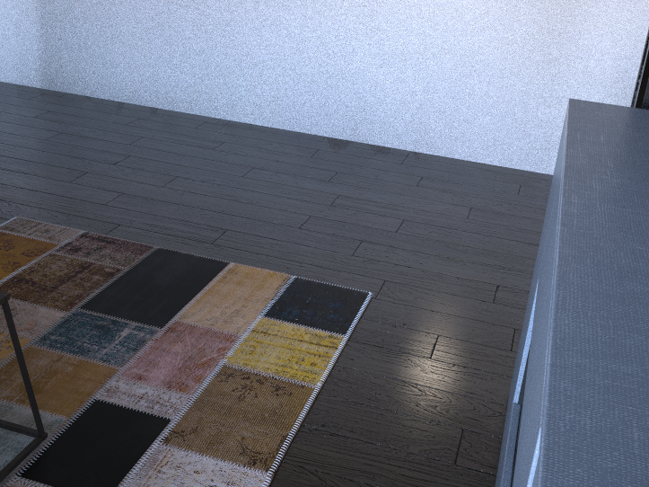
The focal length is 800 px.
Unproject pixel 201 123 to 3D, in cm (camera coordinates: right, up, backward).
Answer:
(-69, 67, -444)

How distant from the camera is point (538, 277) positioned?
1.63 meters

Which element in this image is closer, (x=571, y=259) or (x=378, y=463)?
(x=571, y=259)

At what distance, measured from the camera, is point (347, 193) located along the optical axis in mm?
3608

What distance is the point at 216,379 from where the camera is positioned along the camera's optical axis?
2169 mm

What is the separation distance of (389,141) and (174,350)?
2.35m

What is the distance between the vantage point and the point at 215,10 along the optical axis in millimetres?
4335

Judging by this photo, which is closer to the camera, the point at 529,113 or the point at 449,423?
the point at 449,423

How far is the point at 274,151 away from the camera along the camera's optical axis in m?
4.09

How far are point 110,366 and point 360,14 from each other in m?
2.58

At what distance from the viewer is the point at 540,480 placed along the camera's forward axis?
0.62 m

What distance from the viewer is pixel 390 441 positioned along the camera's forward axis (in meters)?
2.00

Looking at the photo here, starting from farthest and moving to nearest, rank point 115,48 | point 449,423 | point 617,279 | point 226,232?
point 115,48 → point 226,232 → point 449,423 → point 617,279

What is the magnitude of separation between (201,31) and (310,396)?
2.84 m

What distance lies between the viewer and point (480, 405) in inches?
85.7

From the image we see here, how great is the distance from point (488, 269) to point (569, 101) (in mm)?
1186

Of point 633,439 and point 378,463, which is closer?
point 633,439

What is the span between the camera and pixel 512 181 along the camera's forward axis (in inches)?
156

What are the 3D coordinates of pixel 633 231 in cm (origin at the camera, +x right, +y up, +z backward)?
(44, 2, -113)

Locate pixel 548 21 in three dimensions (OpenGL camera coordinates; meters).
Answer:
(1.10, 1.09, -3.85)

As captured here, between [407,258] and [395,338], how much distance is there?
0.61 meters

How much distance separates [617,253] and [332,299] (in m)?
1.64

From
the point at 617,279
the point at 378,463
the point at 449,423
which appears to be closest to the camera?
the point at 617,279
